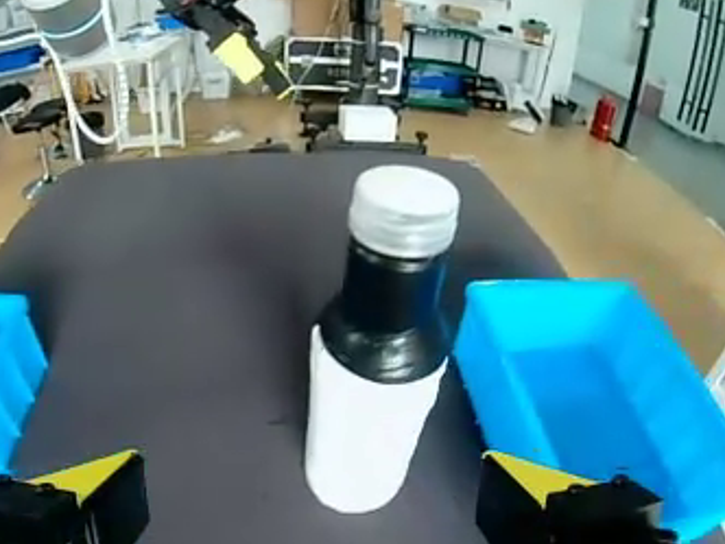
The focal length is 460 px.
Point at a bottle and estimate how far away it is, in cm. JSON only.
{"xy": [381, 339], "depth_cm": 18.6}
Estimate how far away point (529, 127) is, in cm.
353.7
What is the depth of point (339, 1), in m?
3.292
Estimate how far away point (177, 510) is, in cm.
25.4
